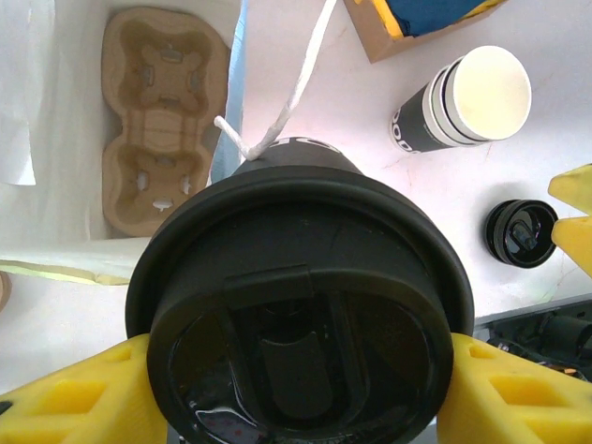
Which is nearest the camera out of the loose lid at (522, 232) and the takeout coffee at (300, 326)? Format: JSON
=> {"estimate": "takeout coffee"}
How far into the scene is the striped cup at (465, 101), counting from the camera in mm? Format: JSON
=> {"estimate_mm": 340}
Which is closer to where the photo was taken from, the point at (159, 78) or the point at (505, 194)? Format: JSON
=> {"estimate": "point at (159, 78)"}
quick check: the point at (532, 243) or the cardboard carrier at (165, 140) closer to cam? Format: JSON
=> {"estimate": "cardboard carrier at (165, 140)"}
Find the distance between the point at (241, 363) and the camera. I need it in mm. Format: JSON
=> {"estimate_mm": 76}
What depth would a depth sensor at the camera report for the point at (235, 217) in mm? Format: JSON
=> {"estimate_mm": 81}
